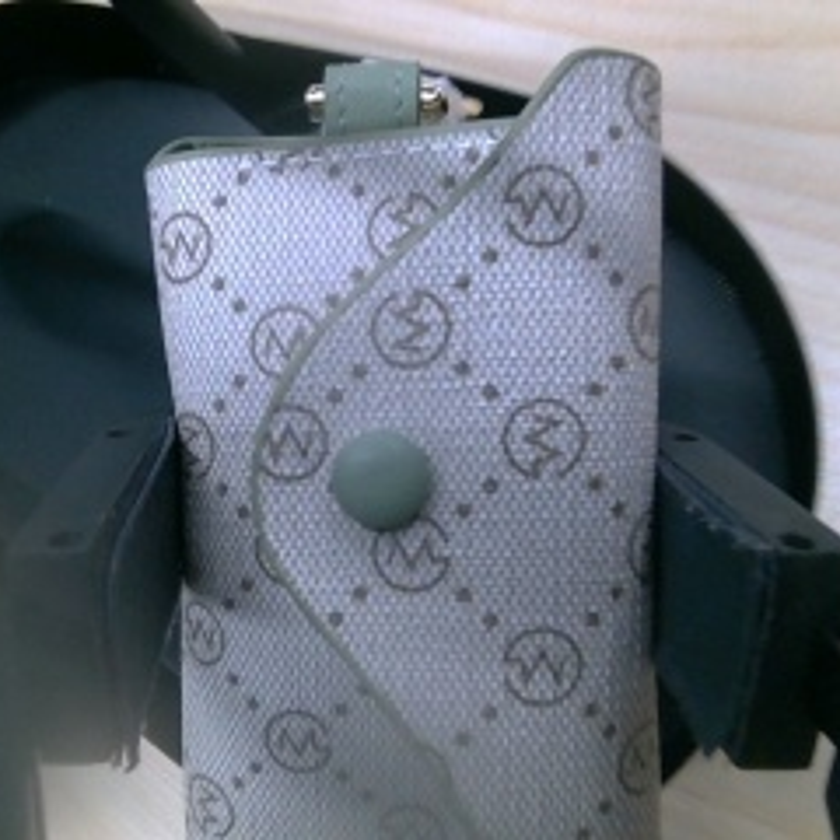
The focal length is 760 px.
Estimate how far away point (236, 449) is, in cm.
8.5
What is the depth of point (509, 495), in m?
0.079
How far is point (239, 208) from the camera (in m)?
0.081
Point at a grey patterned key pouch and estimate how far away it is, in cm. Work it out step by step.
Location: (411, 271)
Edge pixels: (187, 446), (652, 446)
Apparent size = 652 − 187 = 465 px
Real size ≈ 5.1 cm
Distance from the camera = focal length × real size ÷ apparent size = 760 × 5.1 ÷ 465 = 8.3 cm
